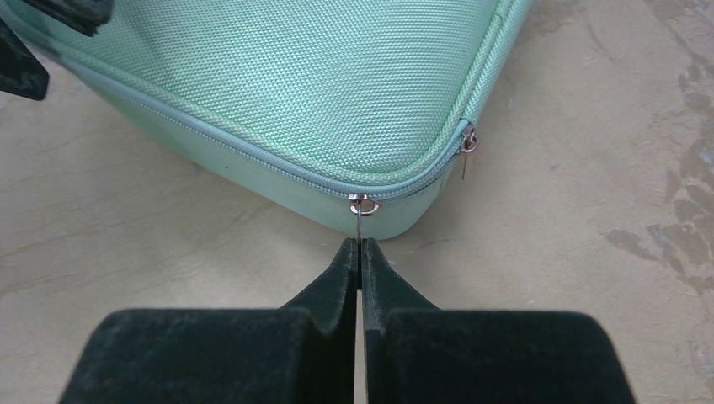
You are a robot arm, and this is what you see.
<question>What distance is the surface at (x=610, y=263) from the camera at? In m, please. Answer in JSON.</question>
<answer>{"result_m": 0.224}</answer>
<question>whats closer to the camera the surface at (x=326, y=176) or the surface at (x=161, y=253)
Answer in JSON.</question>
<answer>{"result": "surface at (x=326, y=176)"}</answer>
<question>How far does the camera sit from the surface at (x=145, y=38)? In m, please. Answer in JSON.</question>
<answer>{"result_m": 0.147}</answer>
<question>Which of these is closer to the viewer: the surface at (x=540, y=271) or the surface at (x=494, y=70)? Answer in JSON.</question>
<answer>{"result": "surface at (x=494, y=70)"}</answer>
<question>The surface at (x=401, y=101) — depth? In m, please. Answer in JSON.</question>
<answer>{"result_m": 0.146}</answer>
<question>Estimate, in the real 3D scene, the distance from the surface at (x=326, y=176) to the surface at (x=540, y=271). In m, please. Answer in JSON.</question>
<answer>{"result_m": 0.157}</answer>
